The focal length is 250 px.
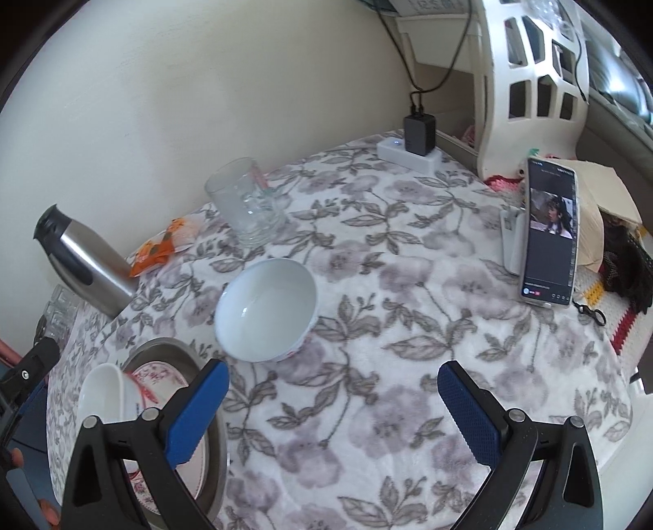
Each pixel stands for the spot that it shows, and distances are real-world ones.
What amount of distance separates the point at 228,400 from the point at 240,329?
8.4 centimetres

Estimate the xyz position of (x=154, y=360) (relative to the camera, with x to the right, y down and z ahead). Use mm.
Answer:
(-213, 87, 239)

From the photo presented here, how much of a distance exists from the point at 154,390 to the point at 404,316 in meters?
0.268

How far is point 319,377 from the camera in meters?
0.239

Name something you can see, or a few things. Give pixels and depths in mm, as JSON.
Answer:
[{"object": "round white bowl", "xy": [265, 310], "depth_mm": 272}, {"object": "flowered counter", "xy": [408, 326], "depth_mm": 244}]

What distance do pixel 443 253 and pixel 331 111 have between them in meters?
0.416

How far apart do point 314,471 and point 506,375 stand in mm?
204

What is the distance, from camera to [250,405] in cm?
23.9

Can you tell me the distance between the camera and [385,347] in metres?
0.239

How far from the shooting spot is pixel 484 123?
0.309 meters

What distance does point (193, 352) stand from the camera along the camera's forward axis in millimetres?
221

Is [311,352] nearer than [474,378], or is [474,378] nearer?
[474,378]

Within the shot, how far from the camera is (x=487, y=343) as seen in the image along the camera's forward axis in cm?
21.2

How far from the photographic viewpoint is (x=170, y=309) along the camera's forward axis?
0.349 m

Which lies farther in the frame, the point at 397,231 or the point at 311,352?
the point at 397,231

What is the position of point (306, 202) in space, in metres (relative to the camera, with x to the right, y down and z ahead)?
(-0.041, -0.139, 0.393)

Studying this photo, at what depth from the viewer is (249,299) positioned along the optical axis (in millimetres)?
276

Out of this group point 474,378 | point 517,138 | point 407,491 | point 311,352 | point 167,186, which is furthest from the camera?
point 167,186
